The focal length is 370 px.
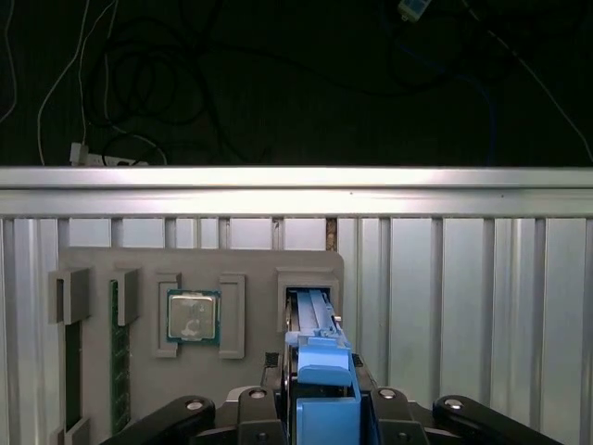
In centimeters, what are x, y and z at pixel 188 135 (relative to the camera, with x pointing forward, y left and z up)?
(109.1, 32.3, 27.4)

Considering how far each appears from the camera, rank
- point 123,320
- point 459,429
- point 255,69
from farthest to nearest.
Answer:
point 255,69, point 123,320, point 459,429

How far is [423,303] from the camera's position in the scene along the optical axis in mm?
278

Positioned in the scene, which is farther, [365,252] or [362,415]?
[365,252]

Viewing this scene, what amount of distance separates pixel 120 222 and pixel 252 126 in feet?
2.86

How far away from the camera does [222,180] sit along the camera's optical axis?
27.1 cm

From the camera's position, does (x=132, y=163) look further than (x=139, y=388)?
Yes

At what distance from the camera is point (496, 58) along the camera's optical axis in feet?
3.60

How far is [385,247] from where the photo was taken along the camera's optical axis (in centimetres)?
27.6

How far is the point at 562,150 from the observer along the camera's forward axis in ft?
3.67

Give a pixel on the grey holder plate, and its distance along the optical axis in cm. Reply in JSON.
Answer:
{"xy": [251, 264], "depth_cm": 26.4}

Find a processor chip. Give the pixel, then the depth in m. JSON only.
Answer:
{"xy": [193, 318], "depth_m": 0.253}

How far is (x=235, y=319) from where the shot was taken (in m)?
0.26

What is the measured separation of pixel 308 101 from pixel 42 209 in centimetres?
92.7

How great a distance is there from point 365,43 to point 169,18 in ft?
1.93

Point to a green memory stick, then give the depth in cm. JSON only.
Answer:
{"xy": [116, 356], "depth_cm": 24.8}

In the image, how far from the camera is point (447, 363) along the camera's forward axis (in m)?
0.28

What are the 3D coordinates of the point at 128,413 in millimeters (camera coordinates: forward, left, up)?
(262, 121, -134)

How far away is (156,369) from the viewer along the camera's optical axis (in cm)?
26.4

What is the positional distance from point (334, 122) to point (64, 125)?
81.0cm

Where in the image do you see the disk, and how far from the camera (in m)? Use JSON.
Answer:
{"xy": [312, 316], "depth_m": 0.181}
